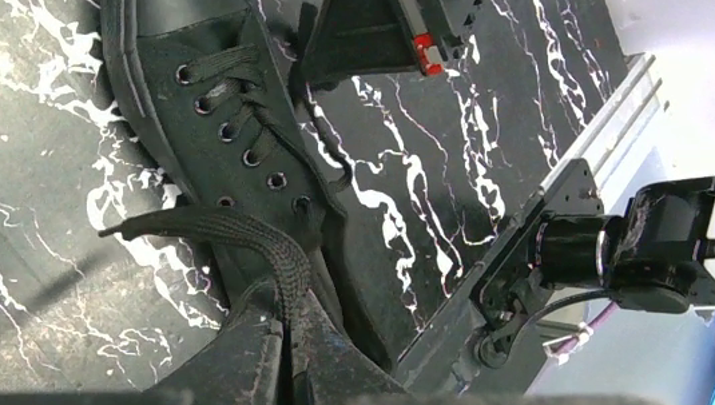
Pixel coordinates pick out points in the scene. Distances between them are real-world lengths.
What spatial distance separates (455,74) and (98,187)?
0.939 ft

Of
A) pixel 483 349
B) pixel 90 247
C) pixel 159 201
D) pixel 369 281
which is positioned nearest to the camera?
pixel 90 247

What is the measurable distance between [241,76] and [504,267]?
0.29m

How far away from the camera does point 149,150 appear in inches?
10.88

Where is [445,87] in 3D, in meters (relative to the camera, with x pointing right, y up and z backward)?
(0.065, 0.086, -0.447)

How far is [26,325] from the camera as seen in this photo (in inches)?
9.74

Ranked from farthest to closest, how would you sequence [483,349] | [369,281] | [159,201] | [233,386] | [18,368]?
[483,349]
[369,281]
[159,201]
[18,368]
[233,386]

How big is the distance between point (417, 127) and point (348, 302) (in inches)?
6.42

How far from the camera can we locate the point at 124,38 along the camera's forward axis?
0.25m

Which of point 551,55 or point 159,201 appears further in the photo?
point 551,55

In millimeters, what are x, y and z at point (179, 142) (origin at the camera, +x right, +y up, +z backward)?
(-83, 28, -263)

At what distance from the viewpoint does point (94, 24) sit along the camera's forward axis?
10.72 inches

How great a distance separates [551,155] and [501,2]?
14.3cm

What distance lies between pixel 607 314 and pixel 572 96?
0.21 metres

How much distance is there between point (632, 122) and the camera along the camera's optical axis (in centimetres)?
64.6

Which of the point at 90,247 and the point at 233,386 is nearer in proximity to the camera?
the point at 233,386

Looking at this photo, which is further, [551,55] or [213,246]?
[551,55]

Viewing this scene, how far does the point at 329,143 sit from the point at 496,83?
188 millimetres

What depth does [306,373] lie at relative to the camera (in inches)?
3.32

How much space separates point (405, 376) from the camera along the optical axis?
41.2cm

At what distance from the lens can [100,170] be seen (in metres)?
0.27

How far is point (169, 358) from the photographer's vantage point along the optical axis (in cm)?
29.3

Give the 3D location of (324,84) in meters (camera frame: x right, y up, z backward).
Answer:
(-0.022, 0.073, -0.364)
